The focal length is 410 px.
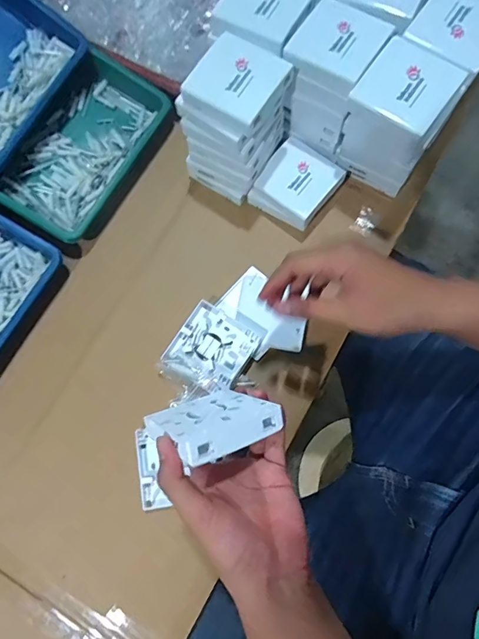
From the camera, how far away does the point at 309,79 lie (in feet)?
1.429

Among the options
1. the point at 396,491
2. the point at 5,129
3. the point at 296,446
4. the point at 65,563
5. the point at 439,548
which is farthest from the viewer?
the point at 296,446

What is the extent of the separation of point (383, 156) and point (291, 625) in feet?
1.493

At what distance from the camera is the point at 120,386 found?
23.62 inches

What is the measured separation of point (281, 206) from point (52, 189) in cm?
29.8

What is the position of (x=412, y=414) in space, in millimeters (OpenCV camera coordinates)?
(184, 101, 441)

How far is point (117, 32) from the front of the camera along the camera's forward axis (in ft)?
1.915

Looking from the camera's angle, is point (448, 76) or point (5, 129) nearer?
point (448, 76)

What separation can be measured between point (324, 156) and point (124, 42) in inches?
13.02

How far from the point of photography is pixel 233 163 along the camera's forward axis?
1.560 feet

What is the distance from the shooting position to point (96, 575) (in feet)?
1.535

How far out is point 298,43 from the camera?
1.394ft

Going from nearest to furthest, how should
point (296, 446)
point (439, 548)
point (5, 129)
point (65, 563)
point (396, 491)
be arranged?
point (439, 548) < point (396, 491) < point (65, 563) < point (5, 129) < point (296, 446)

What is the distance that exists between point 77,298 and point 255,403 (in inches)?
14.86

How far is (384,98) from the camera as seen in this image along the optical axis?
1.345 ft

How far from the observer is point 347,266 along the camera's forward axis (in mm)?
346

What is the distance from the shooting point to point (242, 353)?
18.76 inches

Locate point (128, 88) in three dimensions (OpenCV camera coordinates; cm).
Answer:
(-15.3, -31.8, 57.1)

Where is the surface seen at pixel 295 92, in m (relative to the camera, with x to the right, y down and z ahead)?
(0.062, -0.253, 0.461)

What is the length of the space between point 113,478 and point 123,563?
0.102 metres

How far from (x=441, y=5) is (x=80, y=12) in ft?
1.516

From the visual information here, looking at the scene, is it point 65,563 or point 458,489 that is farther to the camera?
point 65,563

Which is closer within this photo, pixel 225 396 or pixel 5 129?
pixel 225 396
